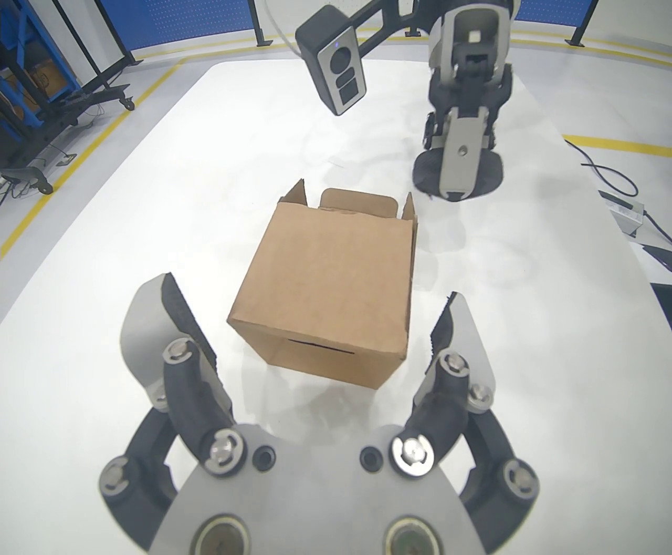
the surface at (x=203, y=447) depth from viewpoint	0.06 m
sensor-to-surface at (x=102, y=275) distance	0.23 m
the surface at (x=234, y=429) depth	0.06 m
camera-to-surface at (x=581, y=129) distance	1.31 m
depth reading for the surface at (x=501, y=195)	0.26 m
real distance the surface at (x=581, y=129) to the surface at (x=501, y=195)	1.85 m
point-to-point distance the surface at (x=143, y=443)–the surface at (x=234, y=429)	0.03 m
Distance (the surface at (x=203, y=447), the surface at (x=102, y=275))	0.26 m
